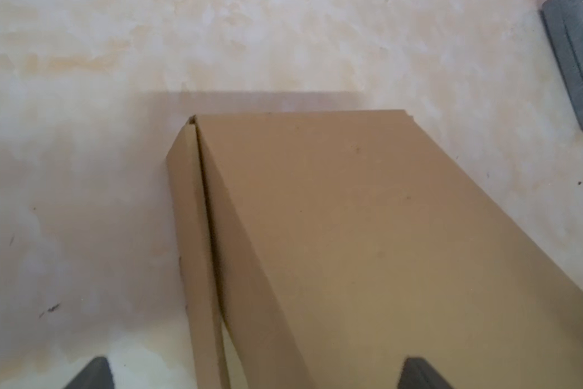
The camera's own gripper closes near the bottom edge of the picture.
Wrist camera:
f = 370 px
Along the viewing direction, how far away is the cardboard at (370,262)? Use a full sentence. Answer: In this image, the depth of the cardboard at (370,262) is roughly 149 mm.
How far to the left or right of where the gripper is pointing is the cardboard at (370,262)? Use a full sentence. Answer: Laterally, the cardboard at (370,262) lies away from the gripper tips by 48 mm right.
